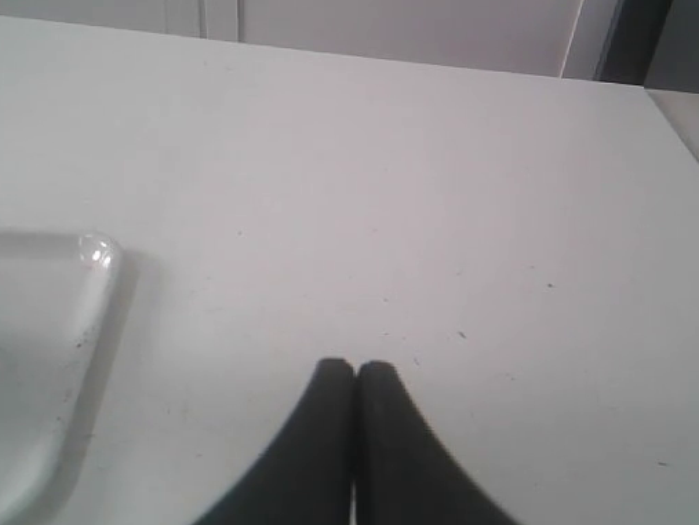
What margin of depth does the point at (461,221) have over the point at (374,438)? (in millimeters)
Just about 378 millimeters.
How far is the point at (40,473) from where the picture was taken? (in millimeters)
289 millimeters, roughly.
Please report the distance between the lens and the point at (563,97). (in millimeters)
About 660 millimeters.
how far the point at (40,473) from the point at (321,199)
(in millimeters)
About 254 millimeters.
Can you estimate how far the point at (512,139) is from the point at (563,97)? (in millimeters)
My estimate is 123 millimeters.
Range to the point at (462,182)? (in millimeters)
Roughly 513 millimeters from the viewpoint.
